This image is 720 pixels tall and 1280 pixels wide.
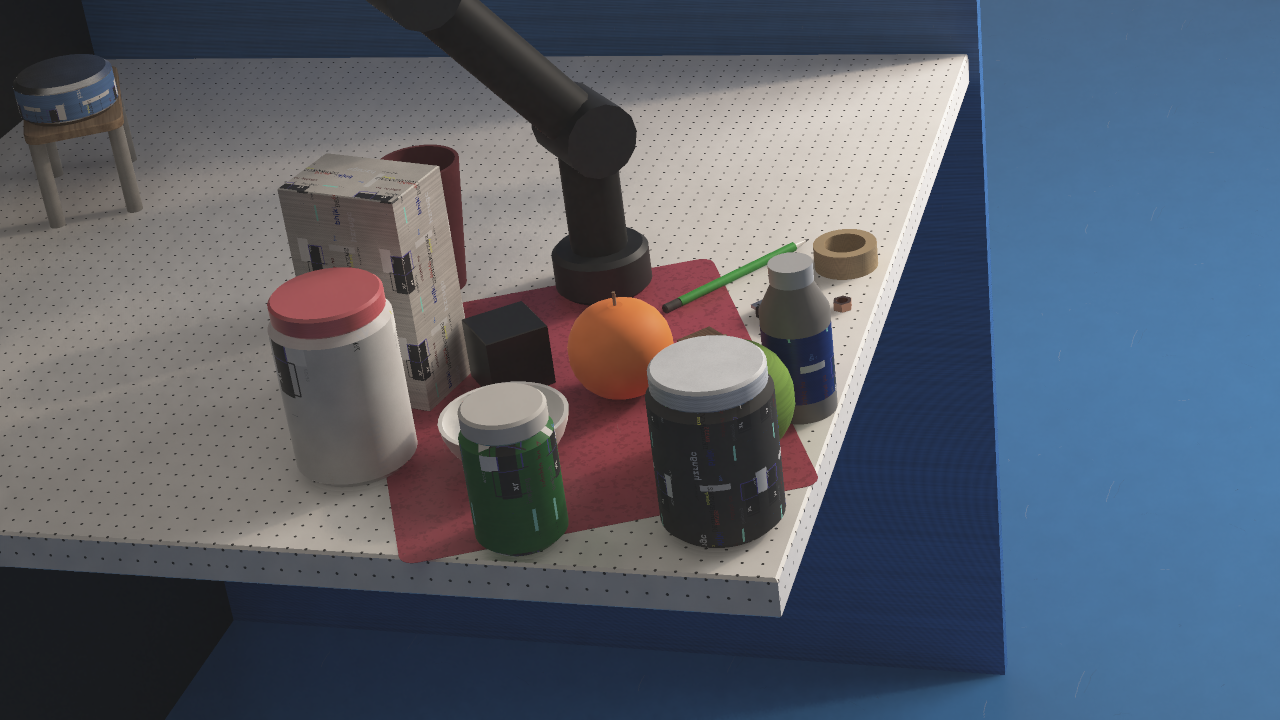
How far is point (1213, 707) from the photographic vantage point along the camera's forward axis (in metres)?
2.32

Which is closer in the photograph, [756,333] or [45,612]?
[756,333]

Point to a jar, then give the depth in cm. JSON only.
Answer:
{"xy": [341, 377], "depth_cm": 146.9}

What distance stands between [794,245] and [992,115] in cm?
202.3

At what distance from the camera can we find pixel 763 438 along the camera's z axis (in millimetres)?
1372

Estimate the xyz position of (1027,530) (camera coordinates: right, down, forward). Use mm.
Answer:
(455, 200, 2635)

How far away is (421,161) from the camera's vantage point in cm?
174.9

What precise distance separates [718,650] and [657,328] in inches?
39.49

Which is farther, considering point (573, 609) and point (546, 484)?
point (573, 609)

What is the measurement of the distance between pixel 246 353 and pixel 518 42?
0.32 meters

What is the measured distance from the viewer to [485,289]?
69.02 inches

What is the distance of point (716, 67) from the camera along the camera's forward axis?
6.897 feet

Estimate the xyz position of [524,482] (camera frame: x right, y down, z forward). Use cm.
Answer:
(-7.1, 7.6, 138.8)

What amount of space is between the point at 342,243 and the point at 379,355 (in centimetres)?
11.3

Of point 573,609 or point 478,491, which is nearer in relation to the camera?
point 478,491

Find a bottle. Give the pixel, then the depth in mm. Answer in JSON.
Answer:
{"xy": [800, 334], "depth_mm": 1487}

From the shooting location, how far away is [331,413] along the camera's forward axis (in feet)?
4.86

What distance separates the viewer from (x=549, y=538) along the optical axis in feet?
4.64

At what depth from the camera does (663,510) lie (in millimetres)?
1409
